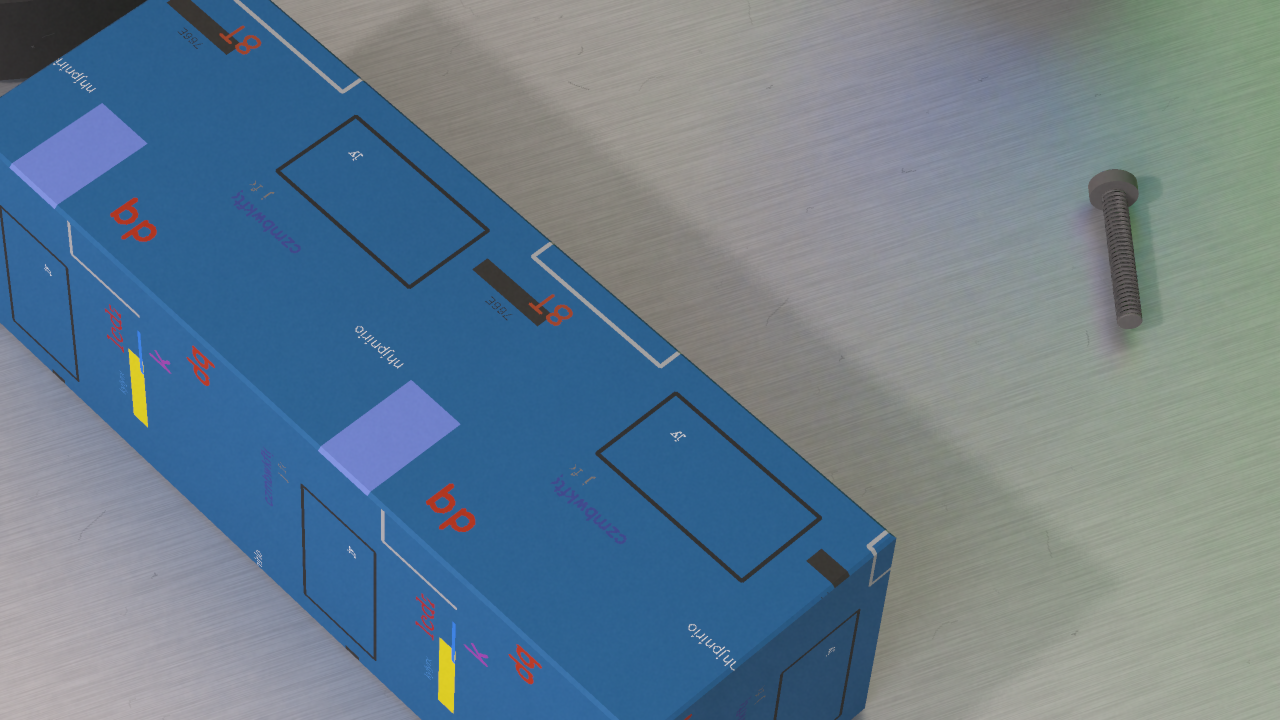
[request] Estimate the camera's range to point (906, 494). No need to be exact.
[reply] 36 inches
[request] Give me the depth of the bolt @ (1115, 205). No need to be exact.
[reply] 37 inches
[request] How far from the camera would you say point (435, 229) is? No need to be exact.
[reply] 34 inches
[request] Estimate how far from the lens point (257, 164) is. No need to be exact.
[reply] 34 inches
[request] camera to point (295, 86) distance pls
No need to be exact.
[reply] 35 inches
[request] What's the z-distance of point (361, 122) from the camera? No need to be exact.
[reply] 34 inches
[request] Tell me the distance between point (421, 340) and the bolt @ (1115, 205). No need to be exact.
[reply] 7 inches
